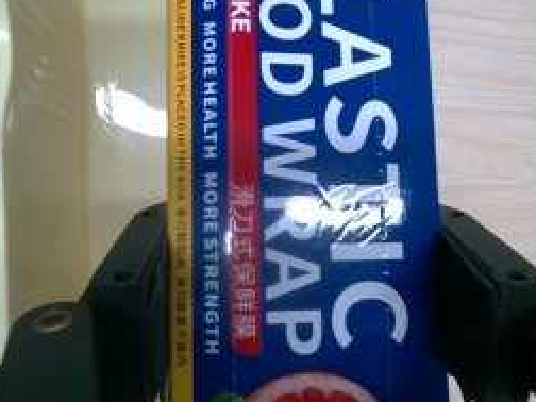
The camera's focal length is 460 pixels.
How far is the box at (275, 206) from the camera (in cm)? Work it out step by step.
True size ≈ 5.2 cm
Opposite edges: (171, 207), (437, 205)
Size in the image = √((437 - 171)² + (207 - 205)²) = 266 px
Distance = focal length · true size / size in the image = 460 · 5.2 / 266 = 9.0 cm
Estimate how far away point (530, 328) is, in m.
0.072
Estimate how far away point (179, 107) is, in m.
0.089
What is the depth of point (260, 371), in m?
0.083
